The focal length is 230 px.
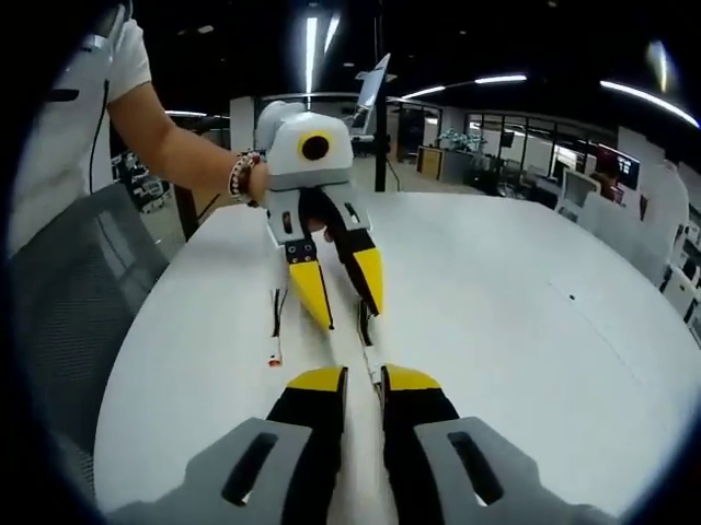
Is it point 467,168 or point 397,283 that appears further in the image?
point 467,168

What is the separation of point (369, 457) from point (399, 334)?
0.371 ft

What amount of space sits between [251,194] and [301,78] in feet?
20.12

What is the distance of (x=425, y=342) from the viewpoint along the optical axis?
0.622 feet

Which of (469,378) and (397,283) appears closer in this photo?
(469,378)

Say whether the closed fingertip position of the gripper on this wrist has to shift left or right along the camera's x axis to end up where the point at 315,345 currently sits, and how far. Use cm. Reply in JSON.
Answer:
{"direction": "left", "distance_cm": 4.8}

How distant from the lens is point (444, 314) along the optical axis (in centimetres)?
21.9

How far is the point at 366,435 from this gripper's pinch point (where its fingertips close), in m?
0.06

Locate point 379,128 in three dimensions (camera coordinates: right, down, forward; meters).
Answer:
(0.061, -0.425, 0.624)

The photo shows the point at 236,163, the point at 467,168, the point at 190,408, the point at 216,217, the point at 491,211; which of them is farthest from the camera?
the point at 467,168

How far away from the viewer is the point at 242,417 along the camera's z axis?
122mm

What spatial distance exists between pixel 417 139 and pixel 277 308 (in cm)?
625.8

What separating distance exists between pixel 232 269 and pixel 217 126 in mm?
7093

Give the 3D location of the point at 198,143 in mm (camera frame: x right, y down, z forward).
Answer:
(-220, -167, 226)

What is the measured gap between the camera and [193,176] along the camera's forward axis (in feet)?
0.78

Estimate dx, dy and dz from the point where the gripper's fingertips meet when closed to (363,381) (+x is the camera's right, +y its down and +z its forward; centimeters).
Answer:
(-0.9, 3.1, 3.1)

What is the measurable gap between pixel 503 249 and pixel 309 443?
0.41 m

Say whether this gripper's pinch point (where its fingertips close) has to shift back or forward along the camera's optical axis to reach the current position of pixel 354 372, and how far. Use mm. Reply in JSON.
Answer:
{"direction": "forward", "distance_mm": 37}

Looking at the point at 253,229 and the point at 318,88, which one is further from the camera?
the point at 318,88

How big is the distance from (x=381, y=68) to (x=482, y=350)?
2.235 feet

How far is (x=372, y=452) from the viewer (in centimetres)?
11.0

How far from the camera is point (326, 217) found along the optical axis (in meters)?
0.21

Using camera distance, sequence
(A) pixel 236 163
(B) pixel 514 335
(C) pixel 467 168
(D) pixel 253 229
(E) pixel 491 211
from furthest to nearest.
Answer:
(C) pixel 467 168 → (E) pixel 491 211 → (D) pixel 253 229 → (A) pixel 236 163 → (B) pixel 514 335

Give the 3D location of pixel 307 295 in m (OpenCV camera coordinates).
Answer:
(-0.036, 0.021, 0.153)

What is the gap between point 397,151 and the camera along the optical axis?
5.42 m

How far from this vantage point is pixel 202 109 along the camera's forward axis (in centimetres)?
426.4

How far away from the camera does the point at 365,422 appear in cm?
12.9
